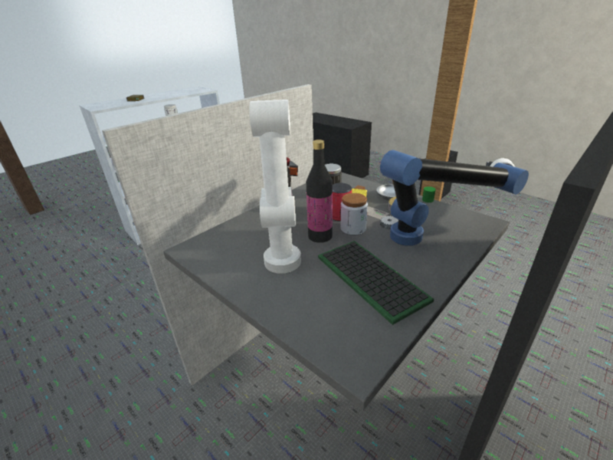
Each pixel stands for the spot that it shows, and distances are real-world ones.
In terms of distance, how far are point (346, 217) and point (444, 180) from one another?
29.2 centimetres

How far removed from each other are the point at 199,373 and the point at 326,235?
952mm

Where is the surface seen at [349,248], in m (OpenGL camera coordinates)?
(0.125, -0.052, -0.999)

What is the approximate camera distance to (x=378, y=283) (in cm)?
86.0

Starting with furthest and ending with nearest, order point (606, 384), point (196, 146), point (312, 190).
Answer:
1. point (606, 384)
2. point (196, 146)
3. point (312, 190)

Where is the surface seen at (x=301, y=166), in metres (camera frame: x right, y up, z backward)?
(-0.023, 0.288, -1.575)

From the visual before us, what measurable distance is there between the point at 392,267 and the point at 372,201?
0.397 m

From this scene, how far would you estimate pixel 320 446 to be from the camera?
128.8 cm

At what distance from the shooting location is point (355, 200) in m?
1.038

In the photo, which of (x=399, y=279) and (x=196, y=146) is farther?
(x=196, y=146)

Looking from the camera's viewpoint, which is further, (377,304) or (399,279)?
(399,279)

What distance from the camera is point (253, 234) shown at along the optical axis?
1107 mm

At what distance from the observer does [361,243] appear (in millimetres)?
1043

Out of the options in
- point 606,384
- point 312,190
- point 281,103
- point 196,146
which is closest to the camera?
point 281,103

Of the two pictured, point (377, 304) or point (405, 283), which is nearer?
point (377, 304)

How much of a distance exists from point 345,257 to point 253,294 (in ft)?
0.888

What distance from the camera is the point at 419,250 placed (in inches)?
39.43

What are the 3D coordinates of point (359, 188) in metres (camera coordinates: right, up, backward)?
(0.200, 0.157, -1.302)

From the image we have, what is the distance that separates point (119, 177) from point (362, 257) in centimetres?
73.8

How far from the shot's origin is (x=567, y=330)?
1.701 m

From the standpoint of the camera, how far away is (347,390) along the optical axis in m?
0.639

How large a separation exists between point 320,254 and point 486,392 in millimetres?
610

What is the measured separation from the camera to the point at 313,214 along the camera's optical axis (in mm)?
1008
